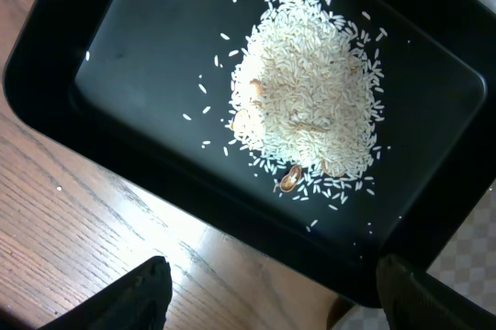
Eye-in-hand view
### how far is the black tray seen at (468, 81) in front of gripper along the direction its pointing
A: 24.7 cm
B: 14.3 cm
B

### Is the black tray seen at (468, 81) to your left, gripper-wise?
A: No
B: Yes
A

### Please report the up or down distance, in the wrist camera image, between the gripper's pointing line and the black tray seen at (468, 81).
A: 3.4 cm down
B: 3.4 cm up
B

